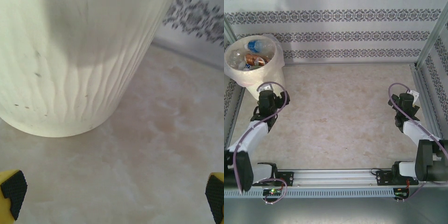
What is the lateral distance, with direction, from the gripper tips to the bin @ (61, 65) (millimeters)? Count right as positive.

-40

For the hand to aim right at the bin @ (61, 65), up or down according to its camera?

up

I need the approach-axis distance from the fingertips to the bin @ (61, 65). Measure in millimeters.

69

